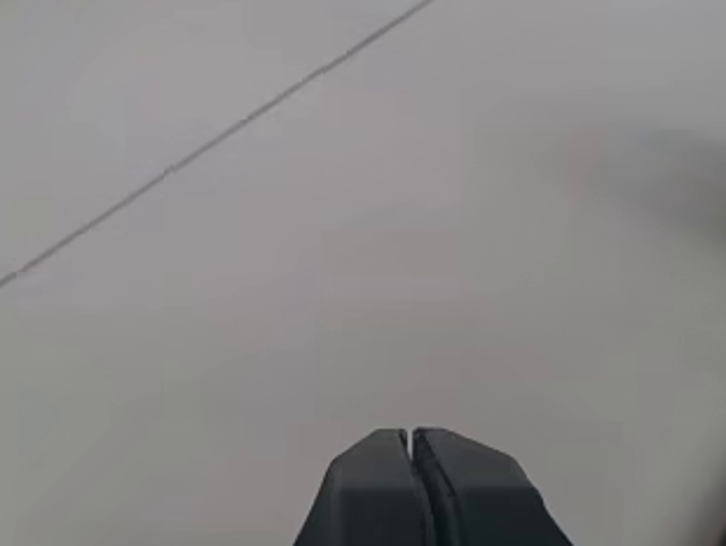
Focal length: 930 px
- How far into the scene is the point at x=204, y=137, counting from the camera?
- Roughly 308 millimeters.
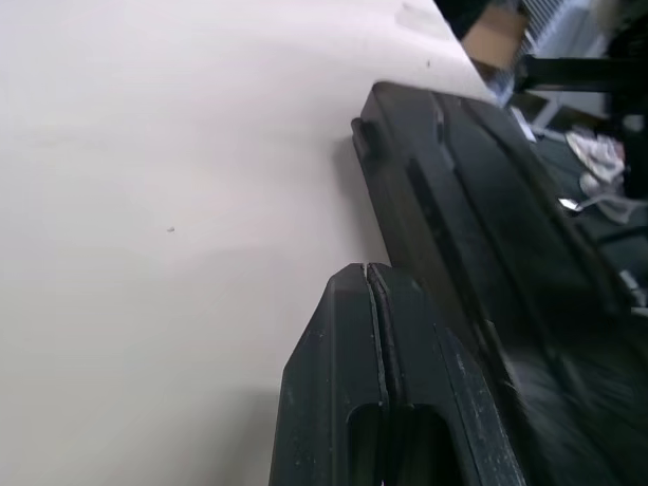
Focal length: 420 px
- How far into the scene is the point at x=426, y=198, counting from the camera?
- Roughly 150 millimeters.
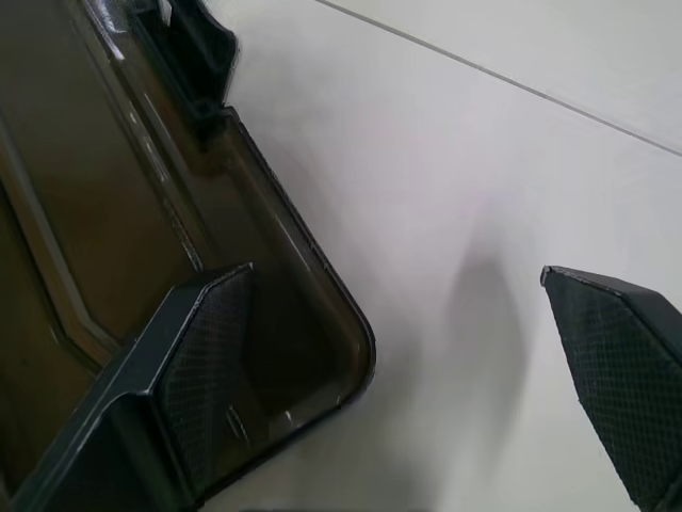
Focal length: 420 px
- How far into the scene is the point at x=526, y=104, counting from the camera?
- Roughly 161 millimeters.
